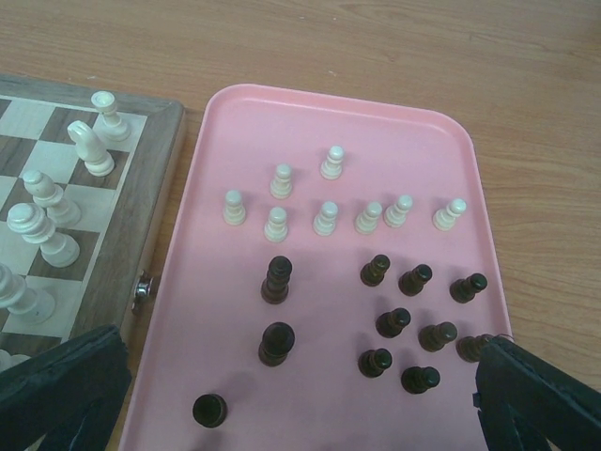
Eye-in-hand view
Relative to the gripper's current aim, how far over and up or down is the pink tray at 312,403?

0.4 cm right / 11.0 cm down

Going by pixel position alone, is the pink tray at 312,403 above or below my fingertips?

Below

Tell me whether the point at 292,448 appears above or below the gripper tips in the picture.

Below

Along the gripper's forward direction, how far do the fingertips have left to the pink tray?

About 7.2 cm

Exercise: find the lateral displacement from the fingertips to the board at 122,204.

11.5 cm left

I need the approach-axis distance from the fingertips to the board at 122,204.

About 13.8 cm

